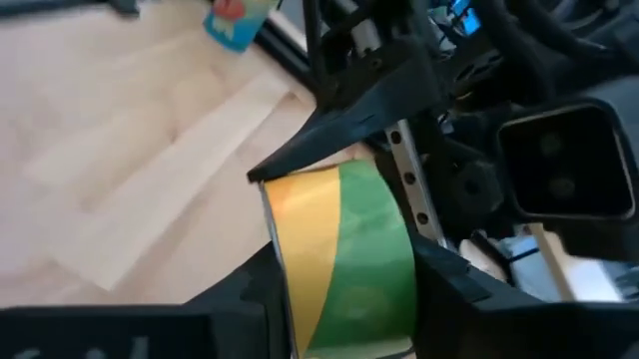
Question: Estimate how far the can near (344, 253) lies from pixel (277, 302) in the physical scene. (in inches)
Answer: 0.8 inches.

Question: Estimate how far pixel (64, 55) lies from pixel (45, 23) in the physical scene. (in inches)
Answer: 1.5 inches.

Question: Estimate how far pixel (126, 162) lies from pixel (359, 18) in the physical scene. (in inches)
Answer: 8.0 inches.

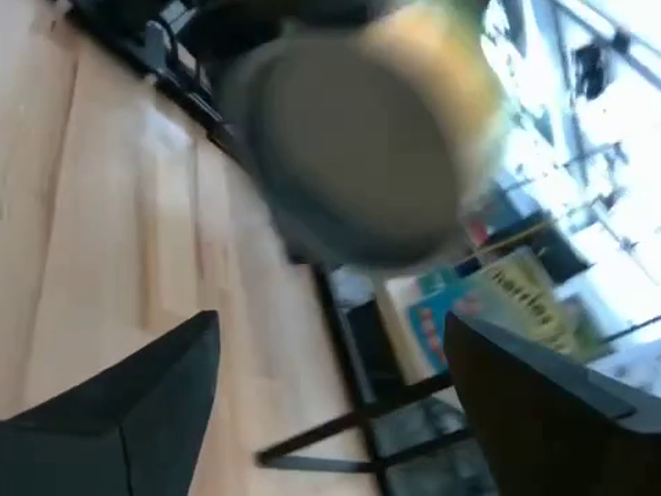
Question: Estimate how far pixel (185, 194) lies from pixel (657, 134) in the physical scene. (in inches)
Answer: 159.5 inches.

Question: Estimate how far pixel (389, 406) lies from pixel (358, 383) in the physical scene. (in inches)
Answer: 10.1 inches.

Question: Estimate how far pixel (356, 382) lies from pixel (284, 375) in the physical scene. (in inches)
Answer: 5.6 inches.

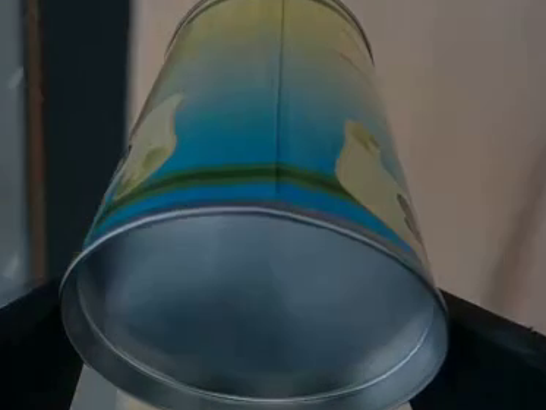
Question: Estimate how far pixel (477, 333) lies from the can near (265, 198) in the physical scene. (in inches)
Answer: 1.6 inches.

Question: Estimate how far pixel (382, 265) lies from pixel (293, 248) in the physical scene. (in inches)
Answer: 0.7 inches.

Question: Estimate how far pixel (463, 191) lies from pixel (110, 338) in the physical scene. (in inches)
Answer: 12.5 inches.

